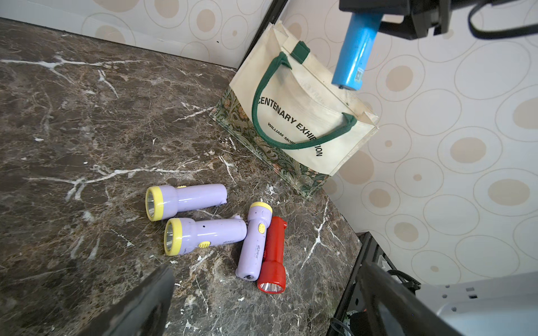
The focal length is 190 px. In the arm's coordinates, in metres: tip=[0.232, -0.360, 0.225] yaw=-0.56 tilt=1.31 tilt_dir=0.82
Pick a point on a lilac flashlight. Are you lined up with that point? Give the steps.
Lilac flashlight: at (260, 212)
Where the gripper would land, going straight down: (163, 327)
Offset right in the picture ≈ 0.102 m
Offset up in the picture ≈ 0.156 m
Picture right, in the arm's axes = (cos(yaw), sin(yaw)) = (cos(-0.56), sin(-0.56)) = (0.847, -0.531)
Picture up, in the arm's axes = (-sin(yaw), cos(yaw)) = (0.531, 0.847)
Move = offset right × picture right + offset up × picture up = 0.102 × (0.847, -0.531) + 0.156 × (0.531, 0.847) = (0.169, 0.078) m
Goal = tip + move = (0.232, -0.360) + (0.169, 0.078) = (0.401, -0.282) m
Distance to move = √(0.169² + 0.078²) = 0.186 m
Lined up (within 0.02 m)? 0.186 ≥ 0.02, so no
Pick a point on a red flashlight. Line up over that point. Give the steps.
Red flashlight: at (271, 280)
Where the gripper would land, going straight down: (163, 327)
Offset right in the picture ≈ 0.128 m
Offset up in the picture ≈ 0.056 m
Picture right, in the arm's axes = (cos(yaw), sin(yaw)) = (cos(-0.56), sin(-0.56)) = (0.847, -0.531)
Picture up, in the arm's axes = (-sin(yaw), cos(yaw)) = (0.531, 0.847)
Move = offset right × picture right + offset up × picture up = 0.128 × (0.847, -0.531) + 0.056 × (0.531, 0.847) = (0.138, -0.021) m
Goal = tip + move = (0.232, -0.360) + (0.138, -0.021) = (0.370, -0.381) m
Distance to move = √(0.138² + (-0.021)²) = 0.140 m
Already lined up (within 0.02 m)? 0.140 ≥ 0.02, so no
